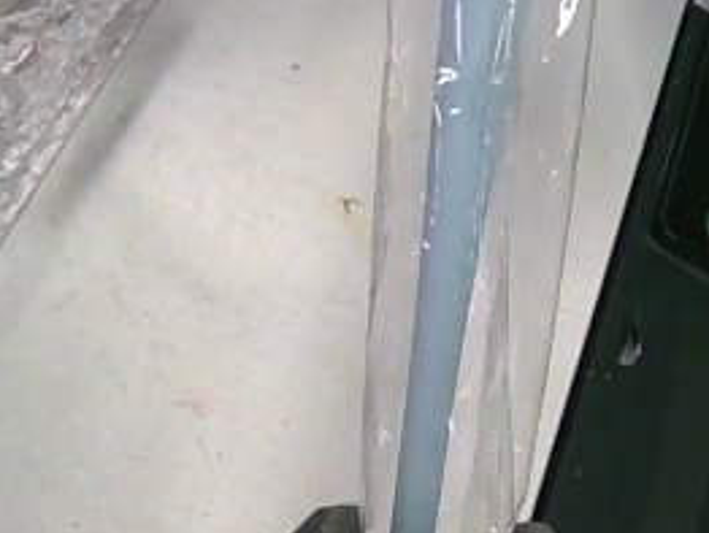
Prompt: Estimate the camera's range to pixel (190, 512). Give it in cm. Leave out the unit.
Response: 34

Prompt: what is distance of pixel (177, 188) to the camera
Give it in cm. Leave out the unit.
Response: 39

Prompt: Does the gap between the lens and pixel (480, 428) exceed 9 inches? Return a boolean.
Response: false

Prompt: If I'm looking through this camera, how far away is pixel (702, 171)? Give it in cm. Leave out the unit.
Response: 47

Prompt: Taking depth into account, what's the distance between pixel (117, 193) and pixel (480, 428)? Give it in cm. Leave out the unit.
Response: 27

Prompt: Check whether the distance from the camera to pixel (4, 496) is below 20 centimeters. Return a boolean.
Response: false

